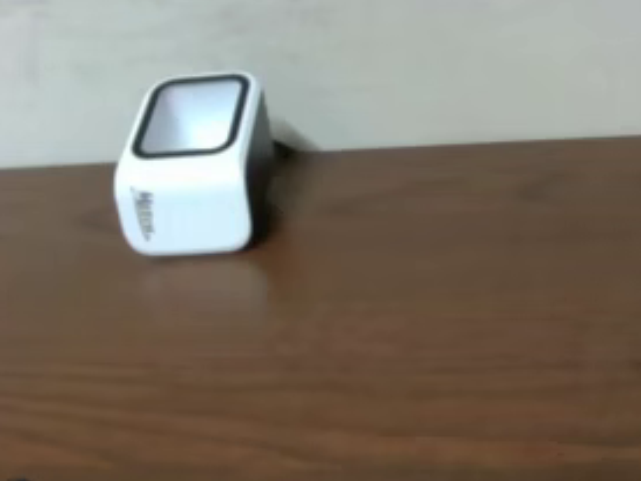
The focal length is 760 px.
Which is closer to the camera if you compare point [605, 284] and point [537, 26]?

point [605, 284]

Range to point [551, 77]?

0.550 m

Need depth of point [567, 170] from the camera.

0.528 m

